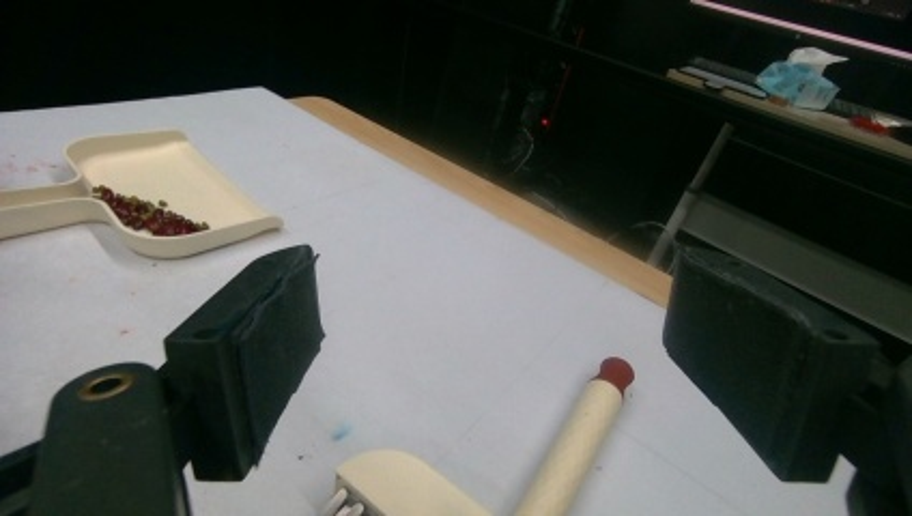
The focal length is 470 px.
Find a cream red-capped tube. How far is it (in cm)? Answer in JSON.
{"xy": [556, 493], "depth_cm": 21.9}
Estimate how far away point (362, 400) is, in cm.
25.9
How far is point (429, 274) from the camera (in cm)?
36.7
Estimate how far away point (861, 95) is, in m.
1.433
